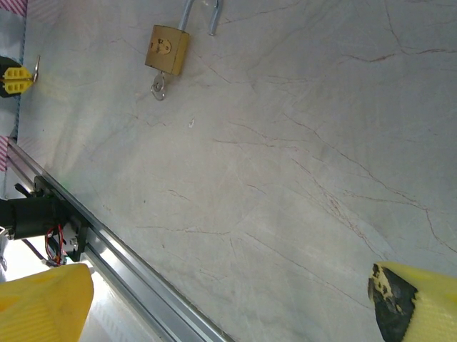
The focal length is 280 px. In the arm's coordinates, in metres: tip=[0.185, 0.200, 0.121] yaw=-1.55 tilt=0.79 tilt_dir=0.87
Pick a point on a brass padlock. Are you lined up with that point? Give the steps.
Brass padlock: at (168, 43)
Going straight down, the gripper lands at: (334, 228)
Gap right in the image ≈ -0.137 m
Gap up in the image ≈ 0.158 m
Image right, in the arm's axes = (cos(yaw), sin(yaw)) = (cos(-1.55), sin(-1.55)) = (0.021, -1.000)
Image up, in the arm's axes = (-sin(yaw), cos(yaw)) = (1.000, 0.021)
Move = gap right · image right + gap up · image up = -0.137 · (0.021, -1.000) + 0.158 · (1.000, 0.021) = (0.155, 0.140) m
Goal = tip + move = (0.185, 0.200) + (0.155, 0.140) = (0.340, 0.340) m
Distance to move = √(0.155² + 0.140²) = 0.209 m
Lined up (within 0.02 m)? 0.209 ≥ 0.02, so no
